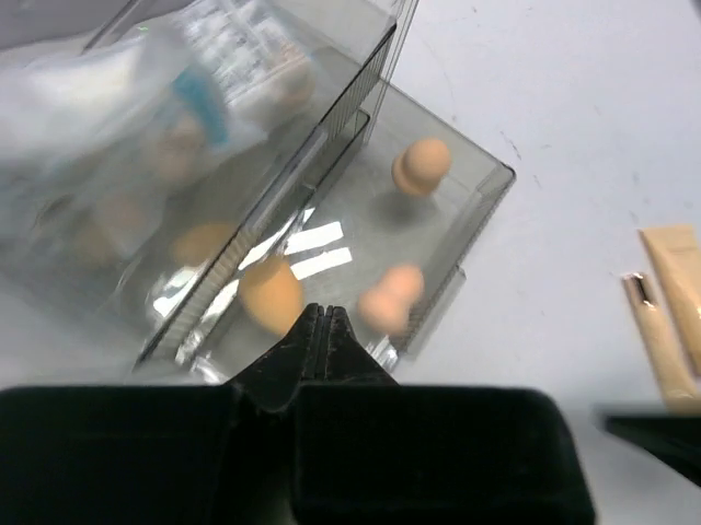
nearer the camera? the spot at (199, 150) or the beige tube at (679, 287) spot at (199, 150)
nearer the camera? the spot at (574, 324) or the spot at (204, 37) spot at (204, 37)
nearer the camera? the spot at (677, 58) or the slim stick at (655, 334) slim stick at (655, 334)
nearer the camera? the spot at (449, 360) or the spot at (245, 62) spot at (245, 62)
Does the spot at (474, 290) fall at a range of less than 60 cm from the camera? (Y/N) Y.
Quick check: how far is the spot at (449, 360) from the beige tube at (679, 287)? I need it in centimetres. 22.6
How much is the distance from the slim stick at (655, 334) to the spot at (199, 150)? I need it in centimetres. 41.2
